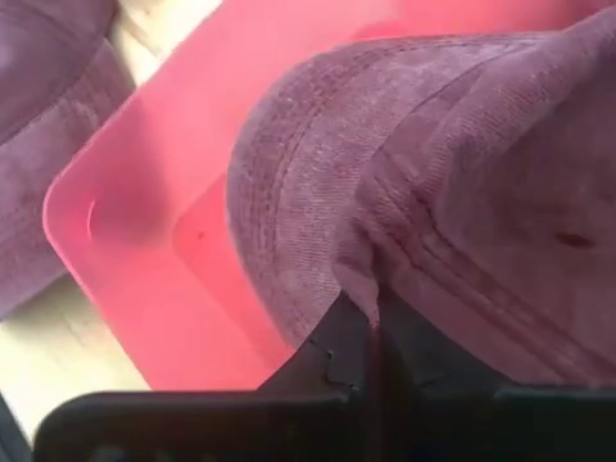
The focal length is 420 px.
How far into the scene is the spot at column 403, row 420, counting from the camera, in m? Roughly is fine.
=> About 0.07 m
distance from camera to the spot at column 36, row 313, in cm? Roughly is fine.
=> About 25 cm
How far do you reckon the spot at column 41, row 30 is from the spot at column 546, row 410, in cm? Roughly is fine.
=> About 29 cm
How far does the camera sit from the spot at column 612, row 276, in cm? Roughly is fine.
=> About 15 cm
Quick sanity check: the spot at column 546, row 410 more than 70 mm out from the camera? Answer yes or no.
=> No
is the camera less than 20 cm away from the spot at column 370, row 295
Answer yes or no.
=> Yes
